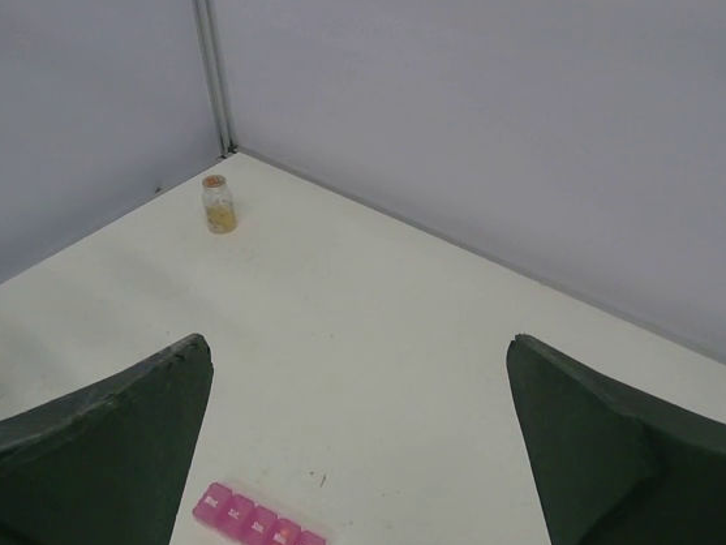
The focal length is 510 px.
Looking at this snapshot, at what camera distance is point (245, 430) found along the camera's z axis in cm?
61.6

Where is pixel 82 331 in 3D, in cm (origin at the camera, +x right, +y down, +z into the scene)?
(-40.3, 8.5, 72.6)

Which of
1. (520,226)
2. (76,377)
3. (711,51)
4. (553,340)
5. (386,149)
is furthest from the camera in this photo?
(386,149)

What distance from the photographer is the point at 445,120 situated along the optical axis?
2.610 ft

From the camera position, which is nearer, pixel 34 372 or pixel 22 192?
pixel 34 372

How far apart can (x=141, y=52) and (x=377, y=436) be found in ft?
2.57

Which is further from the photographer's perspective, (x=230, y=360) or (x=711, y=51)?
(x=230, y=360)

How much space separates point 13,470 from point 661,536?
90mm

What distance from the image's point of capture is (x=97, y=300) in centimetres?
77.2

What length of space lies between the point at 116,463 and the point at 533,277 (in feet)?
2.68

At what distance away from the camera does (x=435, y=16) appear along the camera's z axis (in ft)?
2.35

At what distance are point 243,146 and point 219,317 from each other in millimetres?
521

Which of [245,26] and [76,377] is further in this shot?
[245,26]

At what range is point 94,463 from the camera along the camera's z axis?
83 millimetres

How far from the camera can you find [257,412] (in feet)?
2.08

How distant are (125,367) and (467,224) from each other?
0.58 meters

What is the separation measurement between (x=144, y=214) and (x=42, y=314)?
262 mm

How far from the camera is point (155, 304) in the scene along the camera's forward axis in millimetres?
767

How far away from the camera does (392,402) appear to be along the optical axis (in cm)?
65.0

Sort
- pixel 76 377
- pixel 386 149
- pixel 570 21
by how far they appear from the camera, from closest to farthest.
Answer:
pixel 570 21, pixel 76 377, pixel 386 149

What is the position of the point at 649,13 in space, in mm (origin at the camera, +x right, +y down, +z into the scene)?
(323, -291, 569)

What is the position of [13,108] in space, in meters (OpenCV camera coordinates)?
(-0.539, -0.252, 0.782)

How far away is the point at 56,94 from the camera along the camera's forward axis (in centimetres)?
82.5
